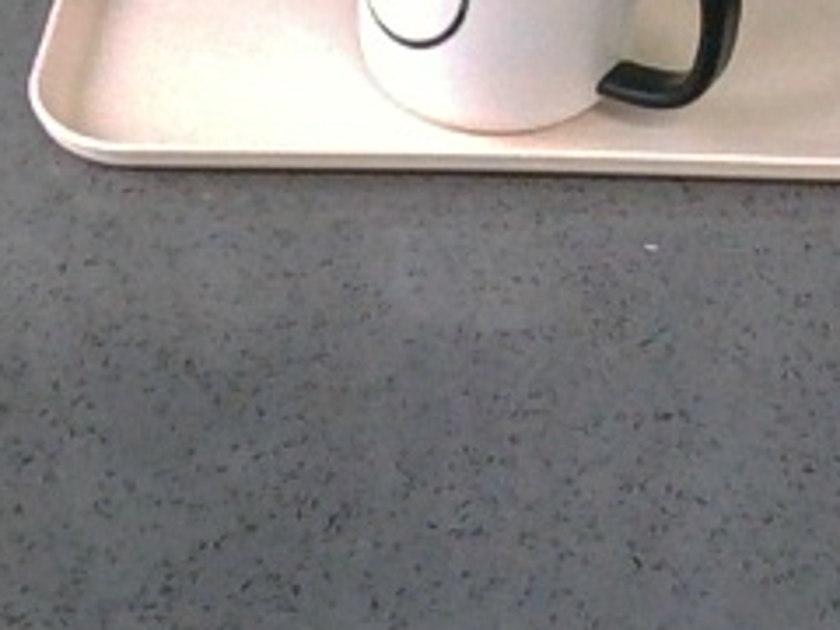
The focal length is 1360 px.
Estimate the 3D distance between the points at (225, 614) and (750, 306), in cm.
17.7
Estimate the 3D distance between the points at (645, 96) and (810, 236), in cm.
6.7
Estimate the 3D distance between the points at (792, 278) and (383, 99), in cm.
14.7
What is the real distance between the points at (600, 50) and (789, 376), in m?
0.121
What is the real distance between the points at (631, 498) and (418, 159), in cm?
13.7
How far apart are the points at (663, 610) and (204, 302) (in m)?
0.157
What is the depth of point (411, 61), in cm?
42.8
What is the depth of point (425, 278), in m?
0.404
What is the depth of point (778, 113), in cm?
44.5
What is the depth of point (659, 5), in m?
0.419
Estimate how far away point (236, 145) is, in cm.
45.8
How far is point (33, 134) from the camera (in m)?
0.436
